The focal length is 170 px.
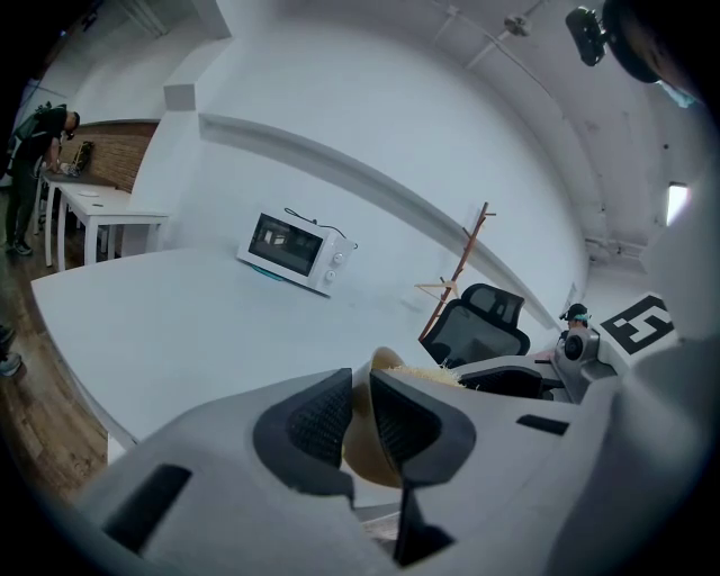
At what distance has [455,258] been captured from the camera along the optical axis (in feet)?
4.158

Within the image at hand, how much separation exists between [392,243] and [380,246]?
85 mm

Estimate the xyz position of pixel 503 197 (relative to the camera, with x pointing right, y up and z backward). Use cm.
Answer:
(116.5, 72.5, -104.1)

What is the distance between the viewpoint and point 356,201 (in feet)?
3.457

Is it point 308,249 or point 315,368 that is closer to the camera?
point 315,368

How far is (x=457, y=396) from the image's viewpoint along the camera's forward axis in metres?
0.062

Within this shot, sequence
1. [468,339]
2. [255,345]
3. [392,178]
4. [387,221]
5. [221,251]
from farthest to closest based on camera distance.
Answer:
[387,221] → [392,178] → [468,339] → [221,251] → [255,345]

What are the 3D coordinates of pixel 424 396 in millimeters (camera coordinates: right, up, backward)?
(30, -52, -69)

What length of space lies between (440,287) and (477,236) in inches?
18.94

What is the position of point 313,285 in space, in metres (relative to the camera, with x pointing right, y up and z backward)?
(-0.184, 0.005, -0.656)

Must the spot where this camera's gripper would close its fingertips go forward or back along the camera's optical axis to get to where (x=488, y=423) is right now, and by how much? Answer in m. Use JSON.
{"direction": "back", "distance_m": 0.072}

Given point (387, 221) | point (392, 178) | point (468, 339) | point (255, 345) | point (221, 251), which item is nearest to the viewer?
point (255, 345)

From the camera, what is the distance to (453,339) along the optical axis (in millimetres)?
841

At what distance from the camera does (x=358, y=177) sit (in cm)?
101.1

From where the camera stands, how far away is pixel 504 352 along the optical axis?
0.577 meters

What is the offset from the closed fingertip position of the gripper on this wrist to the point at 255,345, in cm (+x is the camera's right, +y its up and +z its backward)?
(-19.9, -5.6, -16.5)

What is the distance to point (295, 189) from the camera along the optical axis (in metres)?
0.973

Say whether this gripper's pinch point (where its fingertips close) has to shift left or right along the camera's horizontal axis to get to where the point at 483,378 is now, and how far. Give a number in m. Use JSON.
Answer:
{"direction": "right", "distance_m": 0.093}

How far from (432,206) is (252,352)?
117.9 centimetres

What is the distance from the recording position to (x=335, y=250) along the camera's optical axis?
0.630m

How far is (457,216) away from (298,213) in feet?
3.492

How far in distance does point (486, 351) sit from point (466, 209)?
935mm

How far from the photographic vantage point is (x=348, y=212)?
106.2cm

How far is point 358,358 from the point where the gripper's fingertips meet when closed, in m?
0.309

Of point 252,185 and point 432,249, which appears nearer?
point 252,185

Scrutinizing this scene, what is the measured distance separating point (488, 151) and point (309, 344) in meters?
1.735

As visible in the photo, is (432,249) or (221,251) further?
(432,249)
